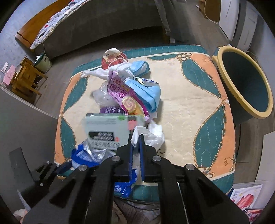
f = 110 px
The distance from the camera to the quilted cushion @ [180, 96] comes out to 8.7 in.
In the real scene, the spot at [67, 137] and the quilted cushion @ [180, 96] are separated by 12.9 in, point to point.
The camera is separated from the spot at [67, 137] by 10.3 in.
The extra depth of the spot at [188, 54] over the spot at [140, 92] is 2.3 in.
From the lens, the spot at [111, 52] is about 10.6 in away.
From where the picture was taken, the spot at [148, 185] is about 6.7 in away.
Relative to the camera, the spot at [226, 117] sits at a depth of 6.6 in.
